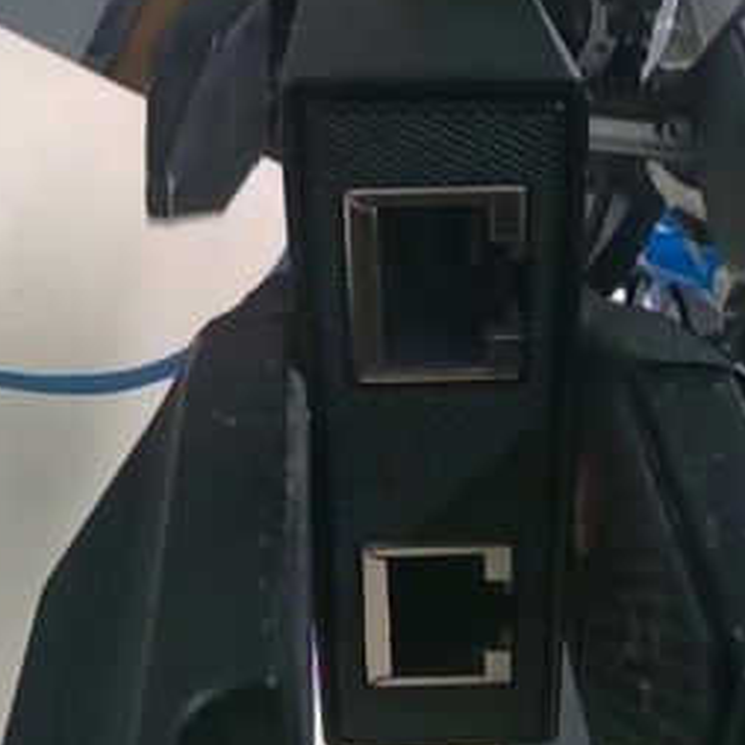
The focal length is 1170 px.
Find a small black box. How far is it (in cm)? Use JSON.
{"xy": [431, 78], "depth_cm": 7.7}
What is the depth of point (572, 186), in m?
0.079
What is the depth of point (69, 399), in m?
0.404
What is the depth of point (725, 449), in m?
0.068
